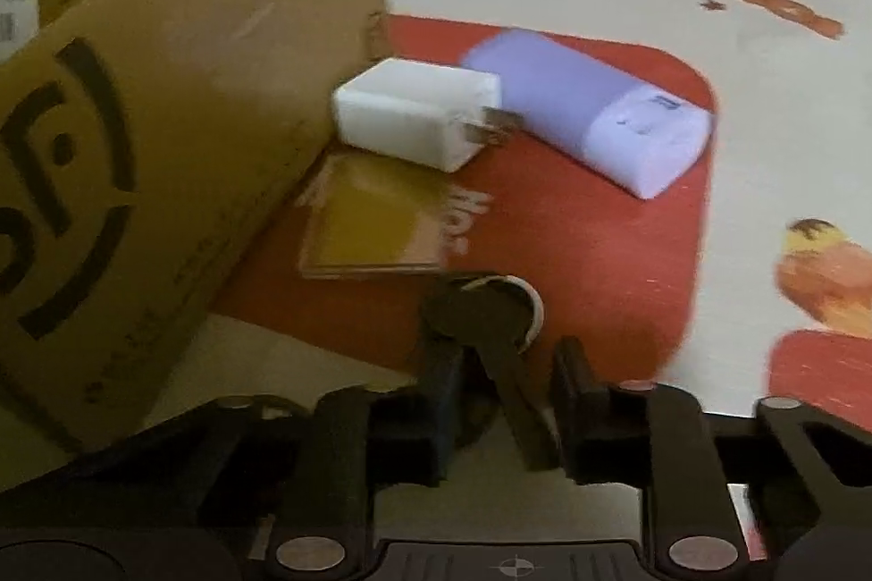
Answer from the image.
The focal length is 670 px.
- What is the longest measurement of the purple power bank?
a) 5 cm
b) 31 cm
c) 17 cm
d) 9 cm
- d
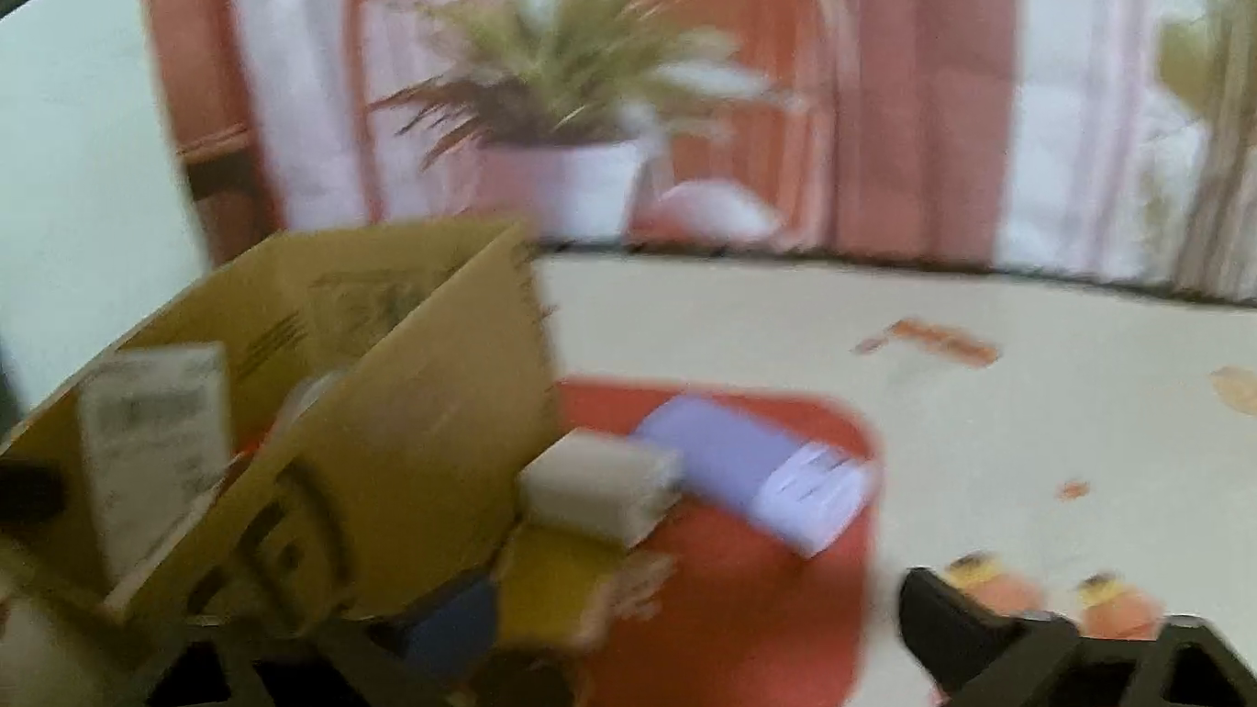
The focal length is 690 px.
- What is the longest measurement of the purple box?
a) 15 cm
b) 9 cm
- b
